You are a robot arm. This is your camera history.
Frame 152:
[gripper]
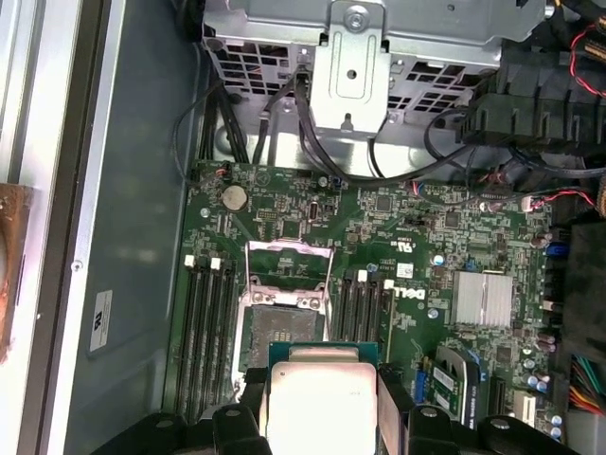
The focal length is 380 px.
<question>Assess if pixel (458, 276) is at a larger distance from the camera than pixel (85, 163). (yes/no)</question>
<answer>Yes.</answer>
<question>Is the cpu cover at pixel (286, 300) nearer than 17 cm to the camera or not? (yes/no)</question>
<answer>No.</answer>
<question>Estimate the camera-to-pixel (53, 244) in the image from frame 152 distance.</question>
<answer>15.9 cm.</answer>
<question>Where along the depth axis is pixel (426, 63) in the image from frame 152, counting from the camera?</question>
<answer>24.5 cm.</answer>
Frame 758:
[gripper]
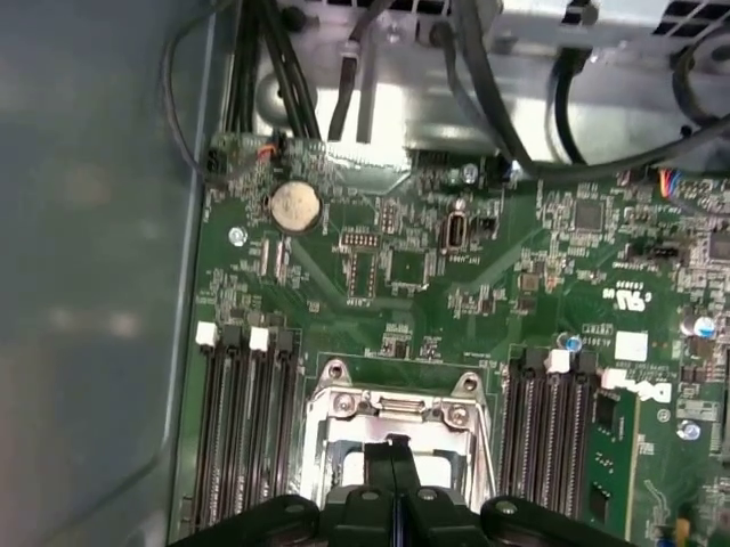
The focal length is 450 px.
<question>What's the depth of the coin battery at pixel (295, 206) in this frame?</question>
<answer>18.5 cm.</answer>
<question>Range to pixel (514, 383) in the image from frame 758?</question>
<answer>18.4 cm.</answer>
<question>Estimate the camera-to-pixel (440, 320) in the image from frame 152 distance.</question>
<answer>30.7 cm.</answer>
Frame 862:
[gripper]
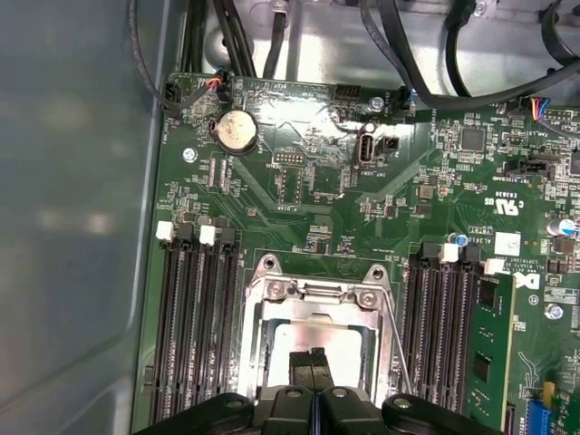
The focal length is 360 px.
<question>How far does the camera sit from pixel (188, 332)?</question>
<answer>18.1 cm.</answer>
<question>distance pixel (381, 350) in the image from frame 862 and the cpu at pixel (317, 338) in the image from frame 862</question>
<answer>3.4 cm.</answer>
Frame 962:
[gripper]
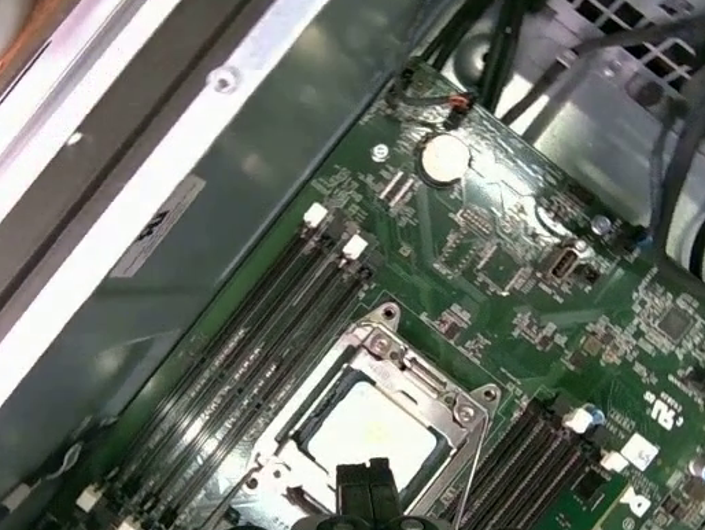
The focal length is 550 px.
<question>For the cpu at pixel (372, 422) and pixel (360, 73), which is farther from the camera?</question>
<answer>The cpu at pixel (372, 422).</answer>
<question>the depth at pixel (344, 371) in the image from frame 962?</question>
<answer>22.9 cm.</answer>
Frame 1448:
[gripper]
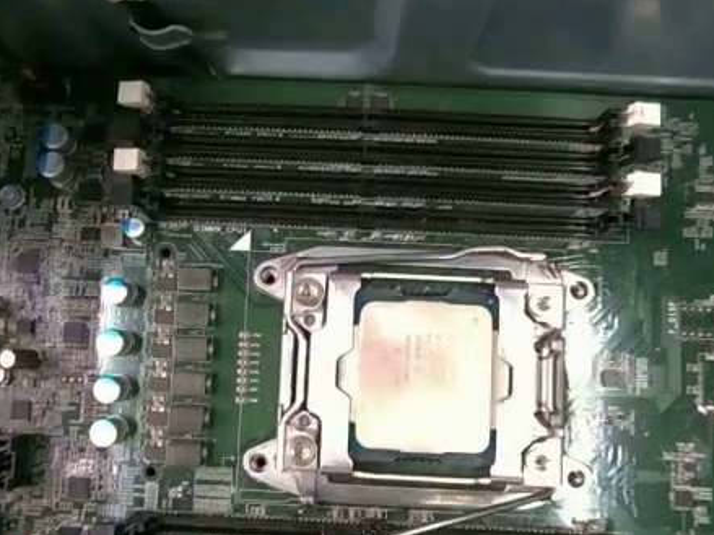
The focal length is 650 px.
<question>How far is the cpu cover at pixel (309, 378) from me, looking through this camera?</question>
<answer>18.7 cm.</answer>
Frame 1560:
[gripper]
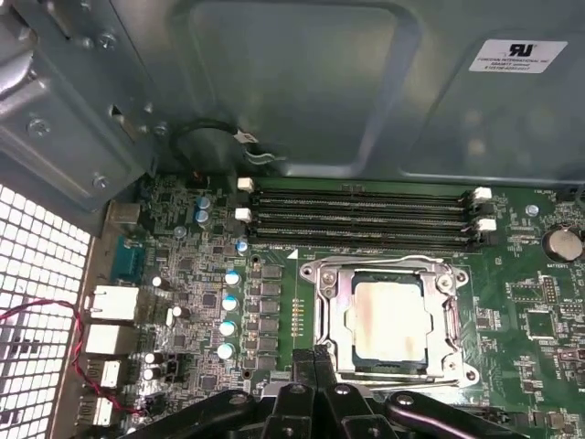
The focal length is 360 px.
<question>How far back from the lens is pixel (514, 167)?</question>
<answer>22.2 cm.</answer>
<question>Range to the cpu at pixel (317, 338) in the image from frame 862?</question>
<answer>17.6 cm.</answer>
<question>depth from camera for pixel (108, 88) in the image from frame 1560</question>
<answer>14.8 cm.</answer>
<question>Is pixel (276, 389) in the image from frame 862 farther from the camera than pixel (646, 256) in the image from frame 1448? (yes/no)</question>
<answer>No.</answer>
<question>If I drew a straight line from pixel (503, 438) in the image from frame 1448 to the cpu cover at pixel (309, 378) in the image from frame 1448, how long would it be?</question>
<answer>5.8 cm.</answer>
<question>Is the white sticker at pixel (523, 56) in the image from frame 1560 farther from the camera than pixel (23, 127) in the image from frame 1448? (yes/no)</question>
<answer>No.</answer>
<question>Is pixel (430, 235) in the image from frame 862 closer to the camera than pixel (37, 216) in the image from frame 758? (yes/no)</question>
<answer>No.</answer>
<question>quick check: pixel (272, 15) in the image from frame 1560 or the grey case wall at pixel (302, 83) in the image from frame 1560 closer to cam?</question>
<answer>Pixel (272, 15) in the image from frame 1560.</answer>
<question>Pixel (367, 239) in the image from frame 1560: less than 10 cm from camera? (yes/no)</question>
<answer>No.</answer>
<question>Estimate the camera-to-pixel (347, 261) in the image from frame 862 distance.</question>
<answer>18.5 cm.</answer>
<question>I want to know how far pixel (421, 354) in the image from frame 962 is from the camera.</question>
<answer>23.5 cm.</answer>
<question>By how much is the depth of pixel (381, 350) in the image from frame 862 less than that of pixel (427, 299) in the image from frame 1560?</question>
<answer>3.0 cm.</answer>
